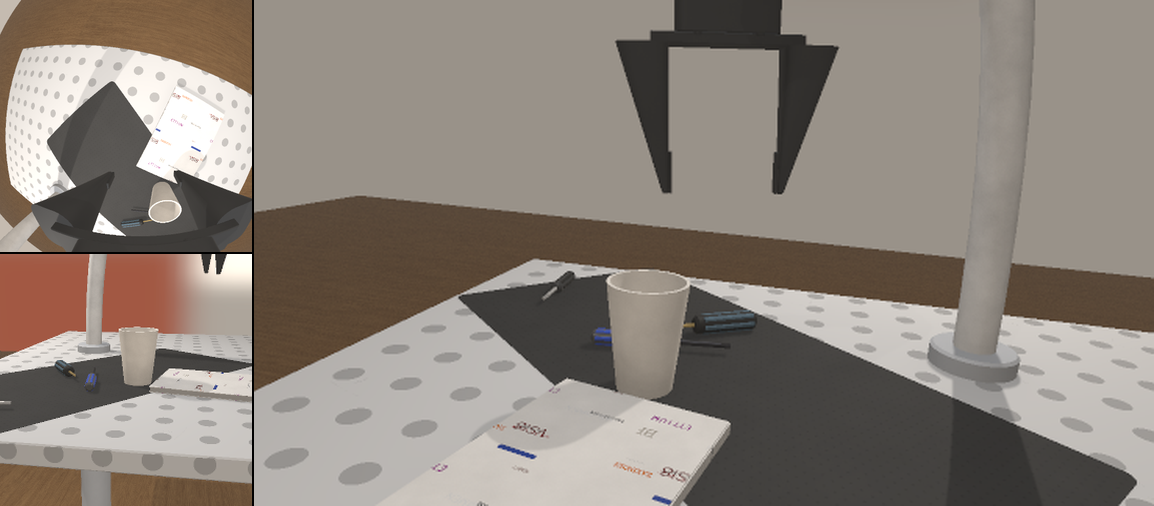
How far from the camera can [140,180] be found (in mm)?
330

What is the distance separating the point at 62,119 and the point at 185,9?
1.68m

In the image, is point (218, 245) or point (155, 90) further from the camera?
point (155, 90)

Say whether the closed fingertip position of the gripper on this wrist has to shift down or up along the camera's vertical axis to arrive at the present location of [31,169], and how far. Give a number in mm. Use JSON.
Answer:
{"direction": "down", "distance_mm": 129}

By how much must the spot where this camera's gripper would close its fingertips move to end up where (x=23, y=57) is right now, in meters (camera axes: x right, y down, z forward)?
(-0.487, -0.345, 0.266)

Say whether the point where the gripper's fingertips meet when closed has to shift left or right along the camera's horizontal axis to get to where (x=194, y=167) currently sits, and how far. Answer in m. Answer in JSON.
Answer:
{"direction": "right", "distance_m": 0.163}

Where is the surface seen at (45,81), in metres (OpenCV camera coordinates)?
(-0.286, -0.151, 0.365)

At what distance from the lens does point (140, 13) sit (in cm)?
102.1

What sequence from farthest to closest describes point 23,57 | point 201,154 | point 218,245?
point 23,57, point 201,154, point 218,245

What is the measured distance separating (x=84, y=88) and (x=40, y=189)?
0.45 metres

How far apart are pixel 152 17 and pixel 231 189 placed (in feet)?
5.15

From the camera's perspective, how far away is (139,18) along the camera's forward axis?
3.382ft

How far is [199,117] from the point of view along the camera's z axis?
11.00 inches

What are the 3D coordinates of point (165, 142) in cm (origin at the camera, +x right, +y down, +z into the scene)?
(9.6, 4.2, 30.1)

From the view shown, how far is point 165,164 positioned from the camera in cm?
30.5

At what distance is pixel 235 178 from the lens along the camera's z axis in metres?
0.28

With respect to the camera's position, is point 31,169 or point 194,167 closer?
point 194,167

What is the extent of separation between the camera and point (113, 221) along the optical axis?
362mm

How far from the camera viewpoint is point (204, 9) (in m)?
0.86

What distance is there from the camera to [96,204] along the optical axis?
73mm

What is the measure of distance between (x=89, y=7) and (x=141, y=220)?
209.4 cm

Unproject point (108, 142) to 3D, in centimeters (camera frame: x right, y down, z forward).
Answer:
(-4.9, 4.5, 33.7)

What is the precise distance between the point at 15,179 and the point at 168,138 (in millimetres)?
759

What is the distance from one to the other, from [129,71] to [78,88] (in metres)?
0.15

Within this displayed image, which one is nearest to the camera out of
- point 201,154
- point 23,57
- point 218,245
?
point 218,245

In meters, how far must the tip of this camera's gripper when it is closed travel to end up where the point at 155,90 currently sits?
0.24
